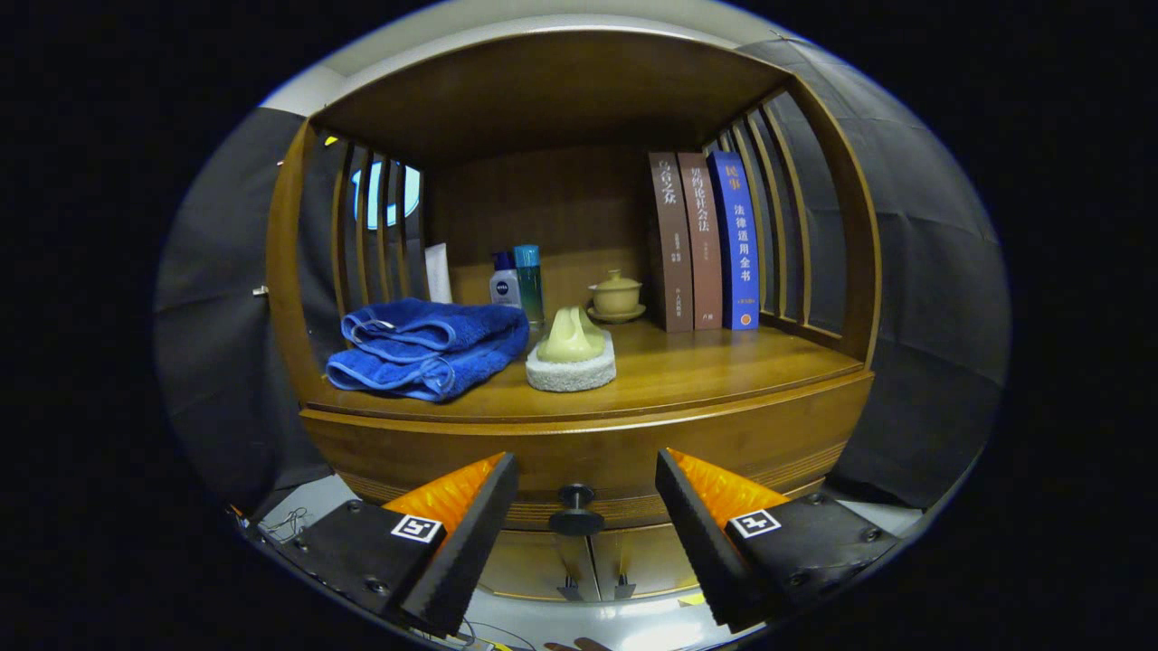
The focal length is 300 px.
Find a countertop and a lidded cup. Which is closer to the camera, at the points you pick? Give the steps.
Countertop: at (706, 371), depth ≈ 22.8 cm
Lidded cup: at (617, 297), depth ≈ 41.3 cm
Compare the depths: 22.8 < 41.3
Closer: countertop
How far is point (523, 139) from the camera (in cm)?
37.7
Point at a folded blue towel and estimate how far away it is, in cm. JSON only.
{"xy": [425, 348], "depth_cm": 23.1}
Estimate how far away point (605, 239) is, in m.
0.48
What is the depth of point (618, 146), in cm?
43.2
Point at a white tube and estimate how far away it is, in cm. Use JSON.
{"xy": [439, 271], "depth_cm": 42.0}
